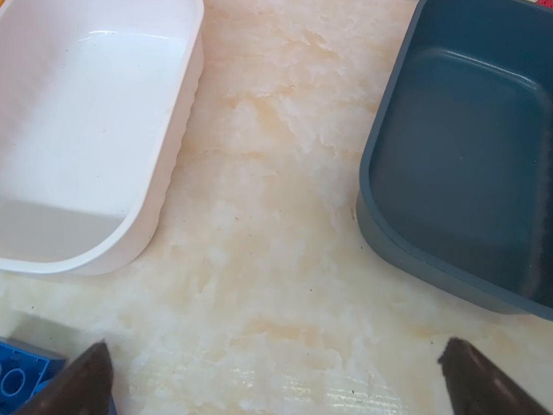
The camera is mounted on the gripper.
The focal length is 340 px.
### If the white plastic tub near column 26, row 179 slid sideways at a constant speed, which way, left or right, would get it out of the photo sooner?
left

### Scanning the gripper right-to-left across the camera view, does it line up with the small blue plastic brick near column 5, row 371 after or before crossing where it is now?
after

